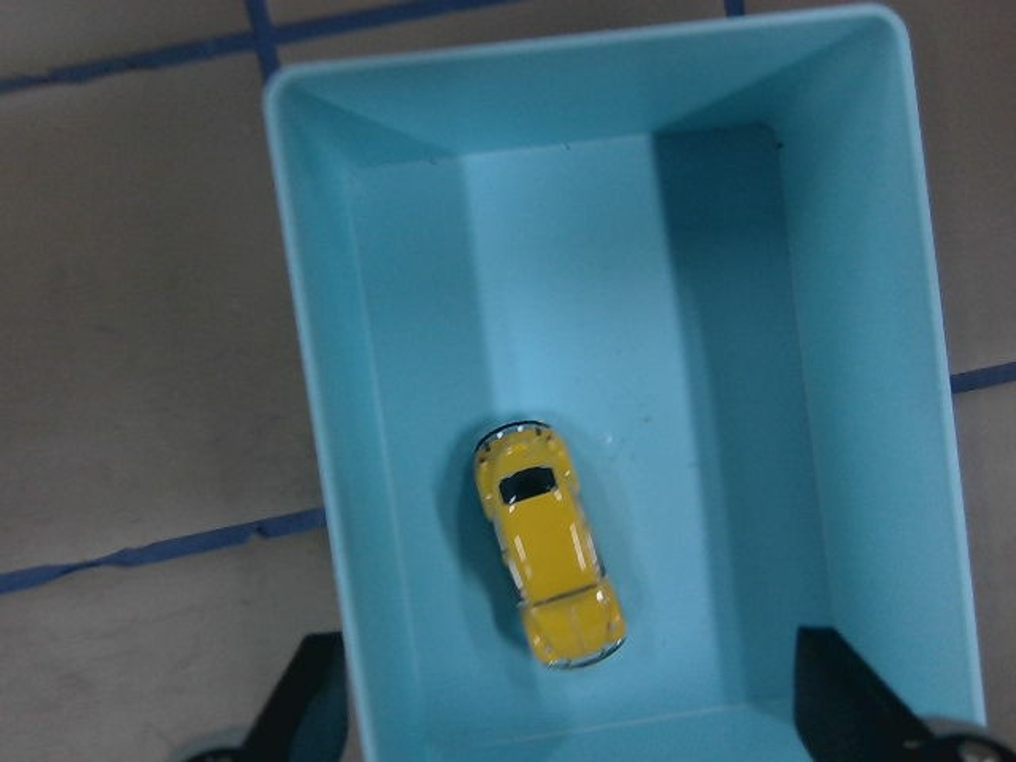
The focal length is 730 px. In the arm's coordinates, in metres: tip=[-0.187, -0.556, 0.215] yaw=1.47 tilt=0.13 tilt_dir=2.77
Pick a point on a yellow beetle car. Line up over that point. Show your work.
Yellow beetle car: at (548, 540)
Where the gripper would land: (526, 523)
Gap right in the image ~ 0.010 m
Gap up in the image ~ -0.008 m
Image right, in the arm's axes = (cos(yaw), sin(yaw)) = (cos(1.47), sin(1.47)) = (0.101, 0.995)
Image up, in the arm's axes = (-sin(yaw), cos(yaw)) = (-0.995, 0.101)
Move = gap right * image right + gap up * image up = 0.010 * (0.101, 0.995) + (-0.008) * (-0.995, 0.101) = (0.009, 0.009) m
Target = tip + move = (-0.187, -0.556) + (0.009, 0.009) = (-0.178, -0.547) m
Distance to move = sqrt(0.009**2 + 0.009**2) = 0.013 m
Lined up to begin with (within 0.02 m)? 0.013 < 0.02, so yes
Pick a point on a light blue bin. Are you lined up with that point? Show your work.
Light blue bin: at (307, 318)
Where the gripper would land: (526, 523)
Gap right in the image ~ -0.083 m
Gap up in the image ~ 0.086 m
Image right, in the arm's axes = (cos(yaw), sin(yaw)) = (cos(1.47), sin(1.47)) = (0.101, 0.995)
Image up, in the arm's axes = (-sin(yaw), cos(yaw)) = (-0.995, 0.101)
Move = gap right * image right + gap up * image up = -0.083 * (0.101, 0.995) + 0.086 * (-0.995, 0.101) = (-0.094, -0.074) m
Target = tip + move = (-0.187, -0.556) + (-0.094, -0.074) = (-0.281, -0.630) m
Distance to move = sqrt((-0.094)**2 + (-0.074)**2) = 0.120 m
Lined up (within 0.02 m)? 0.120 >= 0.02, so no
